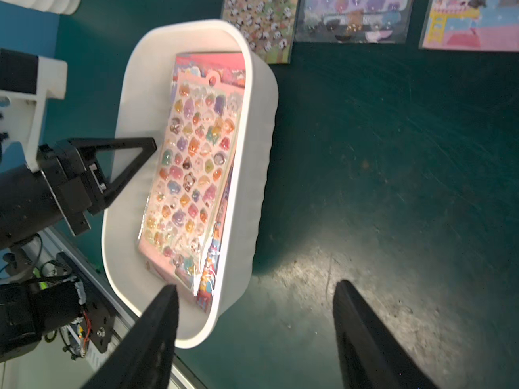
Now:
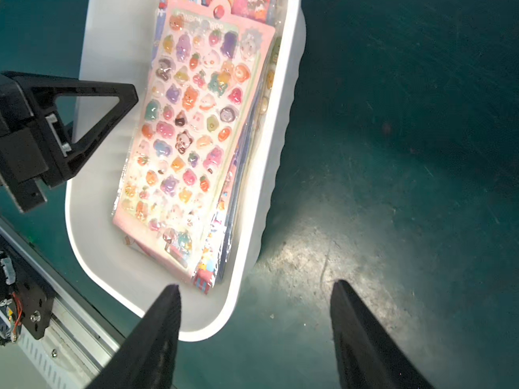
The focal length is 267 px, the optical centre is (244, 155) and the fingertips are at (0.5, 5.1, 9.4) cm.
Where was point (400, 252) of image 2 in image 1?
[386, 265]
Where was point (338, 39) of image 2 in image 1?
[323, 98]
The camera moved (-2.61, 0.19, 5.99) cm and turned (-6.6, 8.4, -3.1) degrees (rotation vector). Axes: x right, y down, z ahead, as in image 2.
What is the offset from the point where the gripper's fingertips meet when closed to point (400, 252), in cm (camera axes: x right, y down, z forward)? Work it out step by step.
Same point in image 1: (386, 265)
Lens distortion: small
With the camera's turn undone = (386, 265) rotated by (6.6, -8.4, 3.1) degrees = (330, 231)
Parallax in x = 330 - 400 = -70 px
Pixels from centre = 330 - 244 = 86 px
Depth = (focal length * move right - pixels from centre * move ahead) / parallax = (267 * (-2.61) - 86 * 5.99) / (-70) = (-696.87 - 515.14) / (-70) = -1212.01 / (-70) = 17.3 cm
Right of the camera ~ 10.1 cm
Down from the camera ~ 5.8 cm
From the fingertips = (right, down, depth) - fingertips = (10.1, 5.8, 17.3) - (0.5, 5.1, 9.4) = (9.6, 0.7, 7.9) cm
Would the fingertips close on that exact spot? no
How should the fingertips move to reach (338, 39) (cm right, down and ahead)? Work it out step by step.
Same point in image 1: (323, 98)
Lens distortion: small
With the camera's turn undone = (323, 98) rotated by (6.6, -8.4, 3.1) degrees = (287, 71)
Parallax in x = 287 - 338 = -51 px
Pixels from centre = 287 - 244 = 43 px
Depth = (focal length * move right - pixels from centre * move ahead) / parallax = (267 * (-2.61) - 43 * 5.99) / (-51) = (-696.87 - 257.57) / (-51) = -954.44 / (-51) = 18.7 cm
Right of the camera ~ 6.6 cm
Down from the camera ~ -7.6 cm
From the fingertips = (right, down, depth) - fingertips = (6.6, -7.6, 18.7) - (0.5, 5.1, 9.4) = (6.1, -12.7, 9.3) cm
Would the fingertips close on that exact spot? no
